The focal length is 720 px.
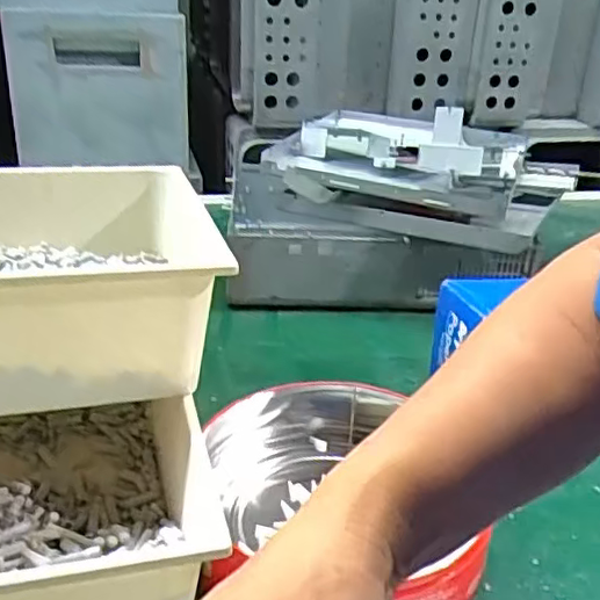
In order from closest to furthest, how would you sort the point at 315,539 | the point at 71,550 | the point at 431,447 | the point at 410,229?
1. the point at 315,539
2. the point at 431,447
3. the point at 71,550
4. the point at 410,229

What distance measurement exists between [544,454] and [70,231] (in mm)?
541

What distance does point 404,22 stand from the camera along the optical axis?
1.239 metres

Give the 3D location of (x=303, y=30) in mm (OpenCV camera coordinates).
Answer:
(6, -442, 1192)

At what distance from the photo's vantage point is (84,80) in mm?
1176

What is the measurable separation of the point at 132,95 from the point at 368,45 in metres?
0.445

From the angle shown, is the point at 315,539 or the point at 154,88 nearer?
the point at 315,539

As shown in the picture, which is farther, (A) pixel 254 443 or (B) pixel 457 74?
(B) pixel 457 74

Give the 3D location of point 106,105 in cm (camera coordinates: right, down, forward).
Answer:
(-32.0, -32.2, 120.7)

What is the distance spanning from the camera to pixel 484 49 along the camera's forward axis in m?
1.307

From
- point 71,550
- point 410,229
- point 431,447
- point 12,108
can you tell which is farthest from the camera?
point 12,108

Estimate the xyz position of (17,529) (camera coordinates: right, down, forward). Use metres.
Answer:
(-0.200, 0.163, 0.516)

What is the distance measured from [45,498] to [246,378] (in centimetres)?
26.1

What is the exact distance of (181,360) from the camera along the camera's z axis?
20.93 inches

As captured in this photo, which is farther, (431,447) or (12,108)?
(12,108)

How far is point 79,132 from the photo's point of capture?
1.228 metres

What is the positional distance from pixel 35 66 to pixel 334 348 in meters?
0.683

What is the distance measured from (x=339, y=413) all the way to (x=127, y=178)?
0.998 feet

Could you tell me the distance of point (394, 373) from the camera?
82.4cm

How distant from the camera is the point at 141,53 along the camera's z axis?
45.71 inches

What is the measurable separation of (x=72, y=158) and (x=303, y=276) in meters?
0.569

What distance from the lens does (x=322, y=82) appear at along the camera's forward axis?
1.275 meters

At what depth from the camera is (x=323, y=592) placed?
19.6 centimetres
